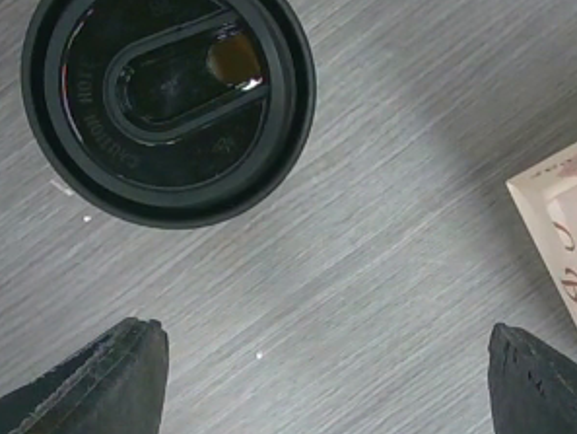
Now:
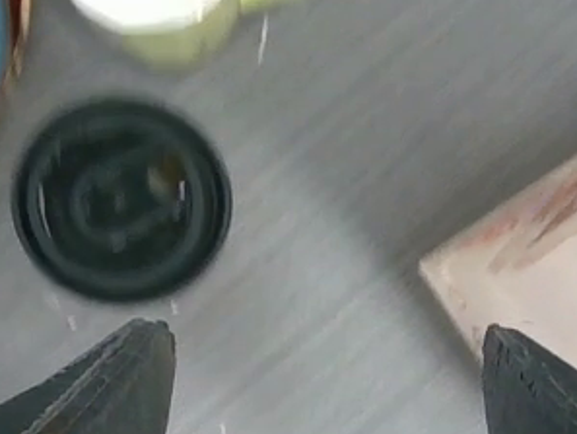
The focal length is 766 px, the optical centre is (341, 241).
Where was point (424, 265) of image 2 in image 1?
[513, 184]
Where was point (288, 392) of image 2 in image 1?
[338, 318]
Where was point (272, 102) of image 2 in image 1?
out of view
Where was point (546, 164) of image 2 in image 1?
out of view
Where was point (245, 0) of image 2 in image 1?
out of view
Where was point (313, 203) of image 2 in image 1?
[390, 96]
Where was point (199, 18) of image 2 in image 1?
out of view
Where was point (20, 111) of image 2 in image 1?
out of view
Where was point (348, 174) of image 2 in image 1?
[436, 63]
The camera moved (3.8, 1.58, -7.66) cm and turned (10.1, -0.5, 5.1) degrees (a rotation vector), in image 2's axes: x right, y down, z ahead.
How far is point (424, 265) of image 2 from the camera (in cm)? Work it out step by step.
Same point in image 1: (513, 184)
Lens distortion: small
Corrected for the turn = (513, 184) rotated by (-10.1, 0.5, -5.1) degrees = (520, 304)
Parallax in x = 520 - 424 = 96 px
Pixels from centre = 520 - 341 = 179 px
Depth = (focal length * move right - pixels from centre * move ahead) / parallax = (766 * 3.8 - 179 * (-7.66)) / 96 = (2910.8 - (-1371.14)) / 96 = 4281.94 / 96 = 44.6 cm
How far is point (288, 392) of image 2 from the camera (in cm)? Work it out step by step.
Same point in image 1: (338, 318)
Lens distortion: small
Corrected for the turn = (338, 318) rotated by (-10.1, 0.5, -5.1) degrees = (358, 458)
Parallax in x = 358 - 288 = 70 px
Pixels from centre = 358 - 341 = 17 px
Depth = (focal length * move right - pixels from centre * move ahead) / parallax = (766 * 3.8 - 17 * (-7.66)) / 70 = (2910.8 - (-130.22)) / 70 = 3041.02 / 70 = 43.4 cm
